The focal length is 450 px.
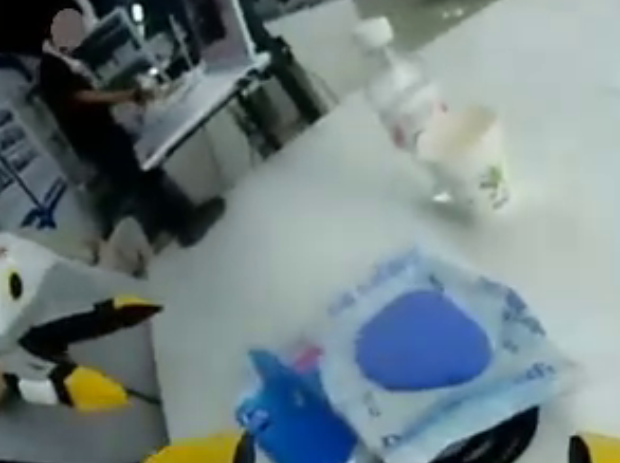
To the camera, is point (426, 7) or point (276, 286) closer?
point (276, 286)

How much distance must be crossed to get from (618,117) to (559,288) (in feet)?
0.694

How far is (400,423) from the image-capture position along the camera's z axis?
0.194 m

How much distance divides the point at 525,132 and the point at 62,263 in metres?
0.641

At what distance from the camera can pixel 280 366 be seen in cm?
29.9

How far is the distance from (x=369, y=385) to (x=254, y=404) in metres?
0.125

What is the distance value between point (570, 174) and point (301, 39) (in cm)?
193.3

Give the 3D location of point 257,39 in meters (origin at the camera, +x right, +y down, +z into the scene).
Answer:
(-0.114, -0.368, 0.807)

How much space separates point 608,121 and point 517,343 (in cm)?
27.6

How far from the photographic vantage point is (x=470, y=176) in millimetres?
316

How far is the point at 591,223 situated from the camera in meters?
0.284

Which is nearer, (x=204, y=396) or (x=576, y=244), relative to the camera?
(x=576, y=244)

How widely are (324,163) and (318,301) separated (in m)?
0.267

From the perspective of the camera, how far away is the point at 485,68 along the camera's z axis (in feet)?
1.881

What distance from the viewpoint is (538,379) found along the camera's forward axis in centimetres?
16.9

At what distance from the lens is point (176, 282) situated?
62.9cm

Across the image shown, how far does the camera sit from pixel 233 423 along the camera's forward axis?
35.4cm

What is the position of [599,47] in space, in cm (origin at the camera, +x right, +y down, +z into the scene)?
(36.1, -24.5, 45.3)

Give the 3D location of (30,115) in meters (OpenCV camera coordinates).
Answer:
(-3.045, -1.201, 3.981)

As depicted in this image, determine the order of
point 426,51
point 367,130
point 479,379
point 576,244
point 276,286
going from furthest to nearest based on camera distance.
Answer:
point 426,51 > point 367,130 > point 276,286 > point 576,244 > point 479,379

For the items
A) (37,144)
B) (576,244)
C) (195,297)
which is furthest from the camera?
(37,144)

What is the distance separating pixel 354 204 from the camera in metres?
0.496

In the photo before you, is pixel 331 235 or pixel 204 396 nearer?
pixel 204 396
